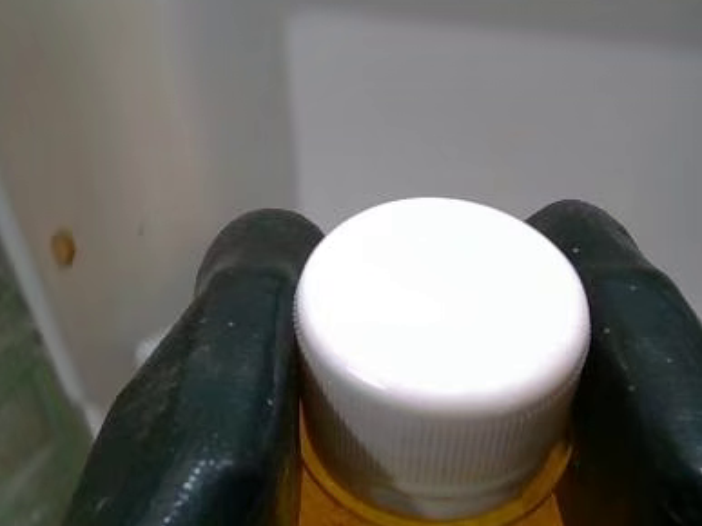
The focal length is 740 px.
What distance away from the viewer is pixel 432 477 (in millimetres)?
69

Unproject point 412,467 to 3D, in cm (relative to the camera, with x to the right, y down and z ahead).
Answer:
(0.6, 1.8, 6.8)

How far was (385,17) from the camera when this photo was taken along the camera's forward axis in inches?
8.59

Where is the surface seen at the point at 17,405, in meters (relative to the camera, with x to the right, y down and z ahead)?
(-0.233, 0.099, 0.524)

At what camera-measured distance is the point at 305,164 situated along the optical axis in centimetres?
26.9

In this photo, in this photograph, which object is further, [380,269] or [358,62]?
[358,62]

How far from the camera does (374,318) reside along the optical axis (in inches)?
2.72

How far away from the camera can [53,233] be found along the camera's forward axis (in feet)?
0.787

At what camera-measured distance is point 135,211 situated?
10.33 inches

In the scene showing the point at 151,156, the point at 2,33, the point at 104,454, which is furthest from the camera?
the point at 151,156

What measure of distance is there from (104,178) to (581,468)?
0.685 feet

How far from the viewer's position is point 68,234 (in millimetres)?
245

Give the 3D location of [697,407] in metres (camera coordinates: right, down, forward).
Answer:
(0.029, 0.012, 0.061)

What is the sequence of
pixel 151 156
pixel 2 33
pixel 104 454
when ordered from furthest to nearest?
1. pixel 151 156
2. pixel 2 33
3. pixel 104 454

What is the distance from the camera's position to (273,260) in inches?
3.08

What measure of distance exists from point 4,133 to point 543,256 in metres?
0.187

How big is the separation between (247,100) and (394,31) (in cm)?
6.3

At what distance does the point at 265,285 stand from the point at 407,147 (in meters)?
0.182

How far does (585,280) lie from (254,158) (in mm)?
209

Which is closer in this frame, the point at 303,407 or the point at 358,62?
the point at 303,407

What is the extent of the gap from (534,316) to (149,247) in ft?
0.733

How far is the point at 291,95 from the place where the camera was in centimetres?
25.1

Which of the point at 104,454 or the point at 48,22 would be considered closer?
the point at 104,454
